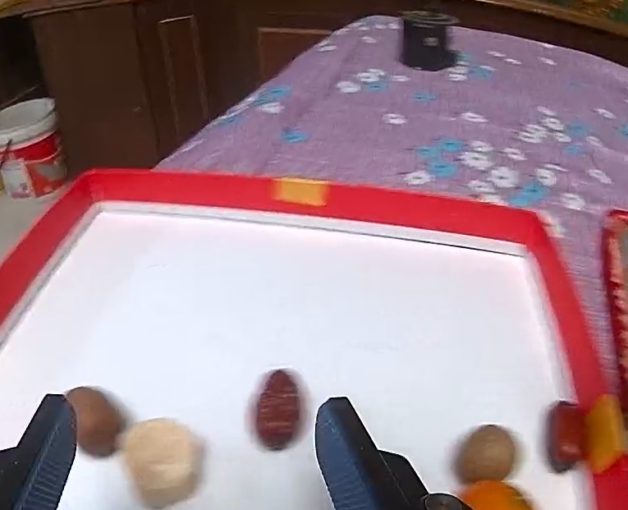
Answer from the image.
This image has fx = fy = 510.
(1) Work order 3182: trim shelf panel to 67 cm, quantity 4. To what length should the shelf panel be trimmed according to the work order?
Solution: The shelf panel should be trimmed to 67 cm.
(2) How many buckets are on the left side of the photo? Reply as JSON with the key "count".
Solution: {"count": 1}
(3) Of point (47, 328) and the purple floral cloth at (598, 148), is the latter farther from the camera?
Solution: yes
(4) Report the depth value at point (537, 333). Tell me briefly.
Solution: Somewhere near 23cm.
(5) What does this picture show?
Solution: A gripper reaches over a white tray with a red rim that holds several small roundish items, with a purple floral cloth behind it.
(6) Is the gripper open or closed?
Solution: It is open.
